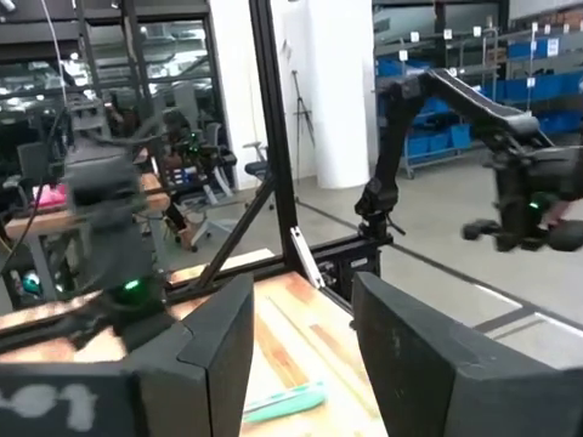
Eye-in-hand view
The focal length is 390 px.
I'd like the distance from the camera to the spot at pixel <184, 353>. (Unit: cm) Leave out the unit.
6.2
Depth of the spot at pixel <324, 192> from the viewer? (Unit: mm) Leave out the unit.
4824
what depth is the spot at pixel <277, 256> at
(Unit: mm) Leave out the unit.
992
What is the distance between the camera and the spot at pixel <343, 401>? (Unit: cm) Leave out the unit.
52.5
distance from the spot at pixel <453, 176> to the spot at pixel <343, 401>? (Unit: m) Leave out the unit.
5.124
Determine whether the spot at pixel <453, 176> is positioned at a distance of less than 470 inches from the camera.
yes
